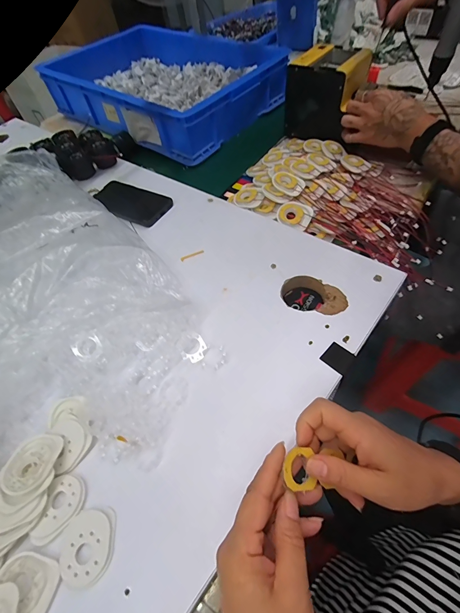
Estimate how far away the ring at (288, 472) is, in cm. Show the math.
Edges: (299, 447), (299, 492)
True size across the line of sight ≈ 3.7 cm
Size in the image = 492 - 447 = 45 px
Focal length ≈ 310 px
Distance = focal length × true size / size in the image = 310 × 3.7 / 45 = 25.5 cm
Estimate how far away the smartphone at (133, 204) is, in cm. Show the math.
Edges: (95, 193), (165, 214)
True size across the line of sight ≈ 13.8 cm
Size in the image = √((165 - 95)² + (214 - 193)²) = 73 px
Distance = focal length × true size / size in the image = 310 × 13.8 / 73 = 58.6 cm
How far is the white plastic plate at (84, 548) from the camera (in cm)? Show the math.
Edges: (93, 509), (80, 589)
True size across the line of sight ≈ 7.4 cm
Size in the image = √((93 - 80)² + (589 - 509)²) = 81 px
Distance = focal length × true size / size in the image = 310 × 7.4 / 81 = 28.3 cm
